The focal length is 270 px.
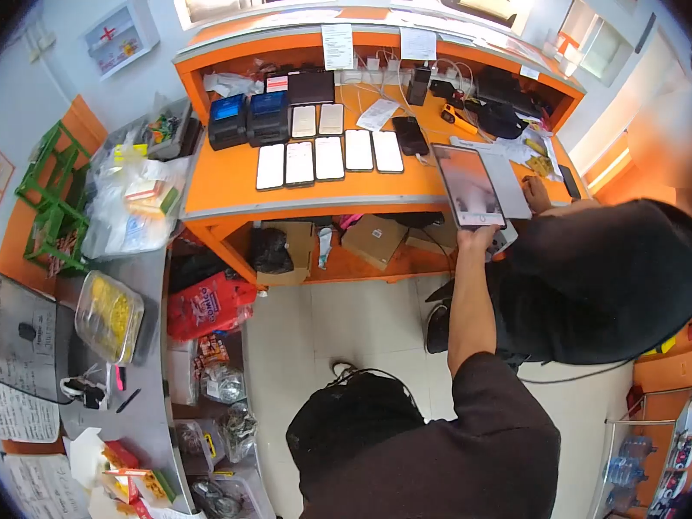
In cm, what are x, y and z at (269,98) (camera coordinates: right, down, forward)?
(-23.3, -49.4, 68.1)

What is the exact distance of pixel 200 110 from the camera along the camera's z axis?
0.671 metres

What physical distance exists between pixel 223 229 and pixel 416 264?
1024 mm

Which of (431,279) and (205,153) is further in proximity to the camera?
(431,279)

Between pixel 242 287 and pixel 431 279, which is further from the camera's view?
pixel 431 279

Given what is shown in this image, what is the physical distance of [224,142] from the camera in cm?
69.2

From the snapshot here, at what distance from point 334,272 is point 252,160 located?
766 millimetres

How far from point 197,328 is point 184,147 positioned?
83.4 cm

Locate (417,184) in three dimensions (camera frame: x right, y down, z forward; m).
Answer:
(0.198, -0.209, 0.698)

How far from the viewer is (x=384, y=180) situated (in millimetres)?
696

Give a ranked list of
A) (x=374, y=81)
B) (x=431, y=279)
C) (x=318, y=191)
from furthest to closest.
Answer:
(x=431, y=279) > (x=374, y=81) > (x=318, y=191)

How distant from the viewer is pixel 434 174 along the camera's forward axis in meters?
0.709

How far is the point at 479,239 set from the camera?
1.691 ft

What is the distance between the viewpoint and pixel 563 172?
724 millimetres

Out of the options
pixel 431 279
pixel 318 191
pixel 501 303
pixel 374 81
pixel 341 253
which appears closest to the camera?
pixel 501 303

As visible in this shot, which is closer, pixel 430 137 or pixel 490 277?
pixel 490 277

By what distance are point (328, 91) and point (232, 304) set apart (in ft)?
3.316

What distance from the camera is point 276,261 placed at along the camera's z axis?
1200 mm

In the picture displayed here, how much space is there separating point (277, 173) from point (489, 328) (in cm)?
62.6

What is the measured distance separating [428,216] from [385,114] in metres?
0.625

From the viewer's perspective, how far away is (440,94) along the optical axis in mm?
846

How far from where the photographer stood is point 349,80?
32.60 inches

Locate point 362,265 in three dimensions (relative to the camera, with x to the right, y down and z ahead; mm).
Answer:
(81, 28, 1339)
